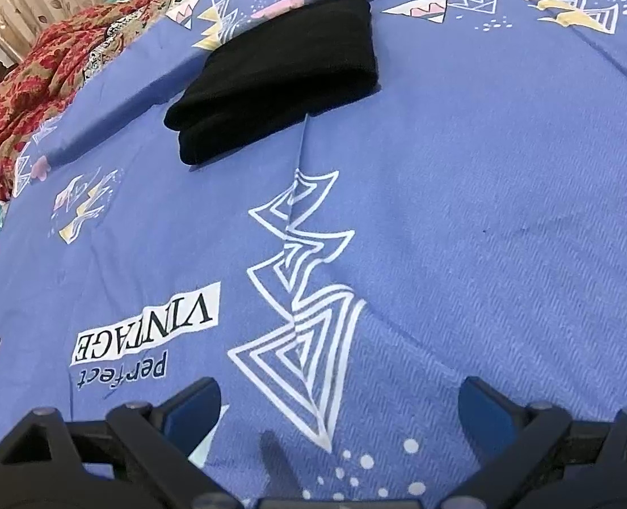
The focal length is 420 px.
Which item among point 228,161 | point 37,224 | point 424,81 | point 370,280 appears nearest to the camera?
point 370,280

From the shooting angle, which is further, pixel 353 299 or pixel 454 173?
pixel 454 173

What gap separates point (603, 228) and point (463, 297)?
0.08 metres

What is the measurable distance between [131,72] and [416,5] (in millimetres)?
498

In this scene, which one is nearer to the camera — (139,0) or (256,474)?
(256,474)

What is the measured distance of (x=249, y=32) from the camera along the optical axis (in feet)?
1.50

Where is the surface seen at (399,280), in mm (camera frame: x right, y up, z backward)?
(43, -13, -207)

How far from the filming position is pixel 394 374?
0.539 ft

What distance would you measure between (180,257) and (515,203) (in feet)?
0.79

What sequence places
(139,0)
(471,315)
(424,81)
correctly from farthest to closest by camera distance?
(139,0)
(424,81)
(471,315)

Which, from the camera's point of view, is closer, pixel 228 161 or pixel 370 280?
pixel 370 280

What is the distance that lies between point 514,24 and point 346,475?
380 millimetres

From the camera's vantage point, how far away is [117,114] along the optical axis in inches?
25.62

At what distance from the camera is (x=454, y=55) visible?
0.32 metres

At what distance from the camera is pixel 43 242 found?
51.3cm

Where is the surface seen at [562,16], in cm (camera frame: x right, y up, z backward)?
(21.8, 22.1, -28.9)

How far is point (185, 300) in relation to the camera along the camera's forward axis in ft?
0.92

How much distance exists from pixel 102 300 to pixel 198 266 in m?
0.11

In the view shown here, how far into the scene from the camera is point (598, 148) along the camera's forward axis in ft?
0.63

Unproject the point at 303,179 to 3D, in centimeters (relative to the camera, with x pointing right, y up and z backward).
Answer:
(-0.8, 5.4, -30.3)

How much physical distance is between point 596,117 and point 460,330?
0.16 meters

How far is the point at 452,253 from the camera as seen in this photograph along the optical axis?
0.20 meters

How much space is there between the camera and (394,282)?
208 mm
